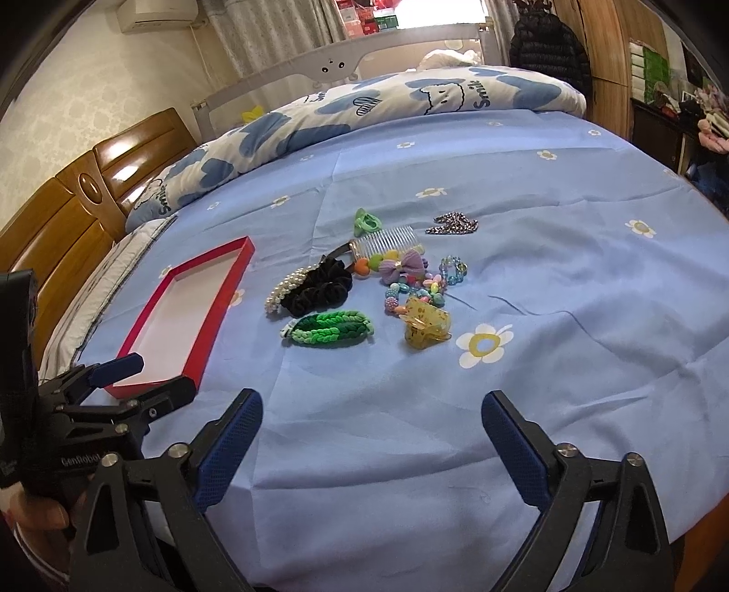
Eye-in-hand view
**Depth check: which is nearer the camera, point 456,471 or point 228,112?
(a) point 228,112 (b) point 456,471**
(b)

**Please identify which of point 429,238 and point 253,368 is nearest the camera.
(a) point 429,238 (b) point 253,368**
(b)

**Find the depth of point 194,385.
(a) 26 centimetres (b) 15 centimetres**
(b)

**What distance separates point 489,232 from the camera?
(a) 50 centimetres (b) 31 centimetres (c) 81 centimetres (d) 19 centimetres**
(b)

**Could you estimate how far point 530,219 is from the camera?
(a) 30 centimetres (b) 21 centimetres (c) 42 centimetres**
(a)

